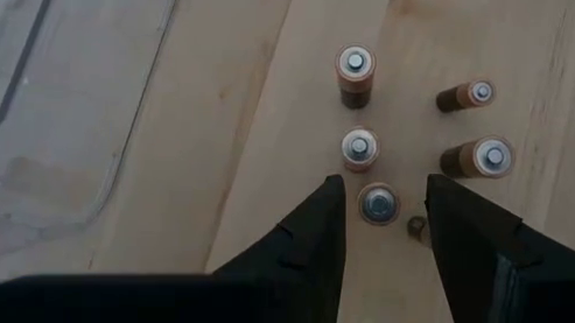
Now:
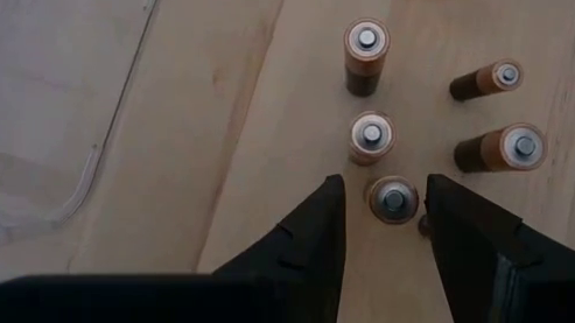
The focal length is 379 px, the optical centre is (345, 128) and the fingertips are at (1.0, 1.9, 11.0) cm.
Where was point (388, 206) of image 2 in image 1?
[374, 210]
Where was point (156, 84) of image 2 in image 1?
[169, 98]
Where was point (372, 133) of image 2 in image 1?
[359, 146]
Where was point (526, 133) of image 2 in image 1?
[497, 144]
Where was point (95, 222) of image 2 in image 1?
[115, 224]
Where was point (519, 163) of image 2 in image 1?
[489, 172]
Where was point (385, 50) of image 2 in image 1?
[372, 71]
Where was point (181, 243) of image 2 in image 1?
[191, 244]
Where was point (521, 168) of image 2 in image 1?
[491, 176]
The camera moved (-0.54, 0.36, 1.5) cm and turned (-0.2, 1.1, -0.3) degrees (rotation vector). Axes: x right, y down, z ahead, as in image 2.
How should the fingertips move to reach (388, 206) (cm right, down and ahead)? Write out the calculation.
Same point in image 1: (374, 210)
Lens distortion: small
Without the rotation = (374, 210) rotated by (0.2, -1.1, 0.3) degrees = (366, 209)
Shift in x = 366 - 388 = -22 px
Pixels from centre = 366 - 345 = 21 px
Depth = (focal length * move right - pixels from centre * move ahead) / shift = (379 * (-0.54) - 21 * 1.5) / (-22) = (-204.66 - 31.5) / (-22) = -236.16 / (-22) = 10.7 cm
Right of the camera = (x - centre x) * depth / focal length = (388 - 345) * 10.7 / 379 = 1.2 cm
Down from the camera = (y - centre y) * depth / focal length = (206 - 128) * 10.7 / 379 = 2.2 cm
Offset = (right, down, depth) - fingertips = (1.2, 2.2, 10.7) - (1.0, 1.9, 11.0) = (0.2, 0.3, -0.3) cm
Between the fingers? yes
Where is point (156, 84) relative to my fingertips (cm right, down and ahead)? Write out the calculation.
Same point in image 1: (169, 98)
Lens distortion: small
Without the rotation = (169, 98) rotated by (0.2, -1.1, 0.3) degrees = (160, 95)
Shift in y = 95 - 84 = 11 px
Pixels from centre = 95 - 128 = -33 px
Depth = (focal length * move down - pixels from centre * move ahead) / shift = (379 * 0.36 - (-33) * 1.5) / 11 = (136.44 - (-49.5)) / 11 = 185.94 / 11 = 16.9 cm
Right of the camera = (x - centre x) * depth / focal length = (156 - 345) * 16.9 / 379 = -8.4 cm
Down from the camera = (y - centre y) * depth / focal length = (84 - 128) * 16.9 / 379 = -2.0 cm
Offset = (right, down, depth) - fingertips = (-8.4, -2.0, 16.9) - (1.0, 1.9, 11.0) = (-9.4, -3.9, 5.9) cm
Between the fingers? no
